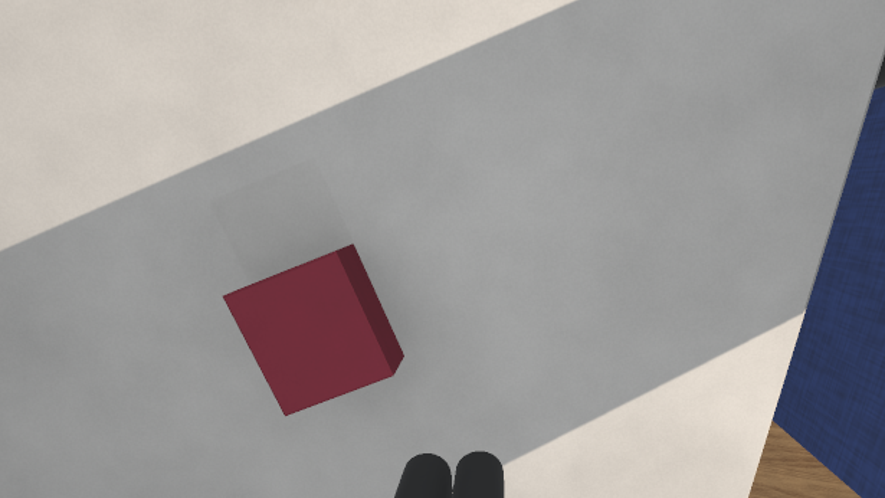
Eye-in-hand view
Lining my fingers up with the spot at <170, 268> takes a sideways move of four inches left.
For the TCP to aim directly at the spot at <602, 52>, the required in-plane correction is two inches right and four inches up.
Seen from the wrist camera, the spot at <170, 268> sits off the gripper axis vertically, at one inch up.
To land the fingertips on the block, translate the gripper two inches left, one inch up and two inches forward.
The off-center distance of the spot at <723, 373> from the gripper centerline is three inches right.
